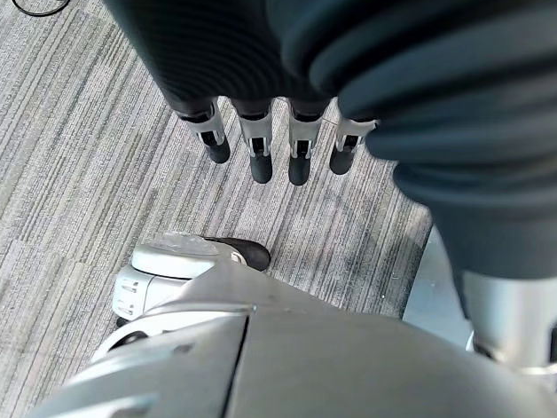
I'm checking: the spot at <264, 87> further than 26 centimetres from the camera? No
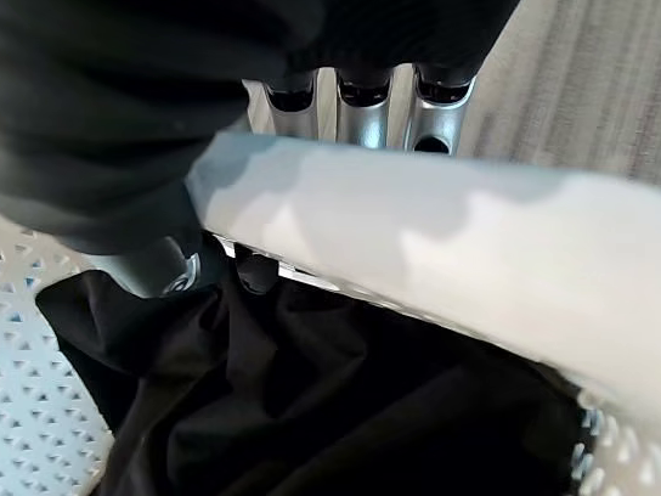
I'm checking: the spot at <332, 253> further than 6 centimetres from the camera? Yes
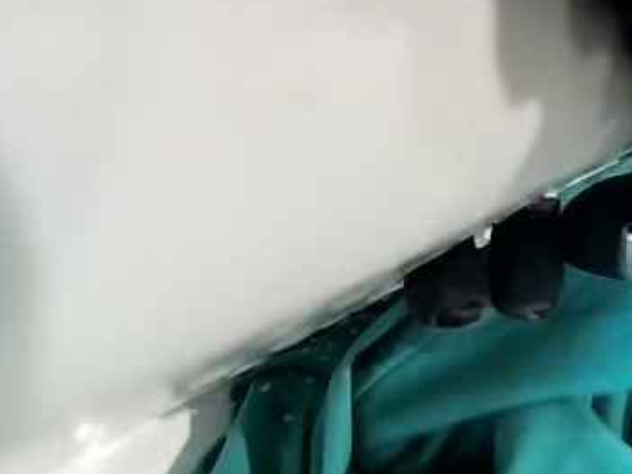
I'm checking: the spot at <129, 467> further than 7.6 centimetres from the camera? Yes
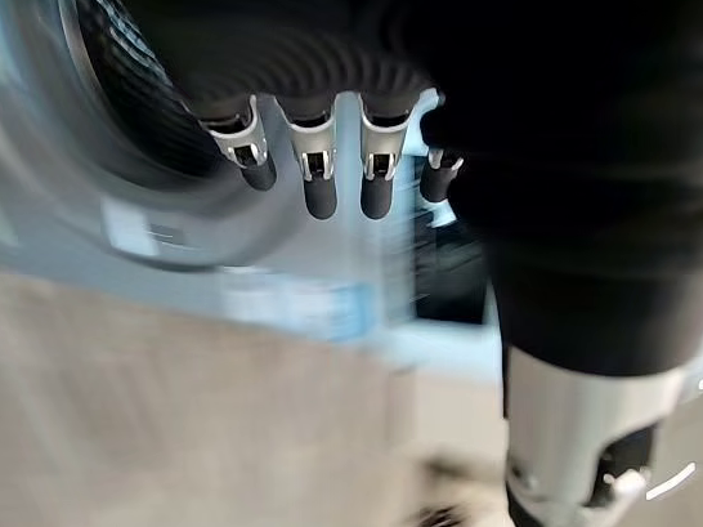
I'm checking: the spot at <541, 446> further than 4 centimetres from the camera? Yes
